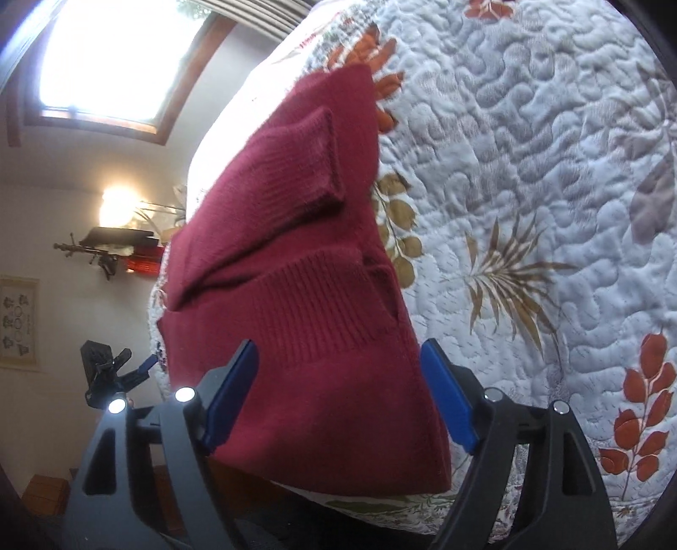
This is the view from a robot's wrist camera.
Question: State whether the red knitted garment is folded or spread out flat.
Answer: The red knitted garment is folded.

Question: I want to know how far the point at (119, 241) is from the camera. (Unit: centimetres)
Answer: 166.2 centimeters.

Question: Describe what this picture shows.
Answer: A gripper with blue-padded fingers is positioned over a dark red knitted garment on a white quilted cover with a leaf pattern, with a bright window and a lit lamp in the background.

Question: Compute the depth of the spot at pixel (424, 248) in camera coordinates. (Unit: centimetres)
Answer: 19.4 centimeters.

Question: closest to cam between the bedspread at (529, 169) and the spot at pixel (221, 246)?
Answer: The bedspread at (529, 169).

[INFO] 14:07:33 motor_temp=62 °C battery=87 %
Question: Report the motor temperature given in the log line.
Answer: 62 °C

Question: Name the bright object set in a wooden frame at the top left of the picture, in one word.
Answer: Window

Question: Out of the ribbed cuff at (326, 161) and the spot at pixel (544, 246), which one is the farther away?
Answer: The ribbed cuff at (326, 161).

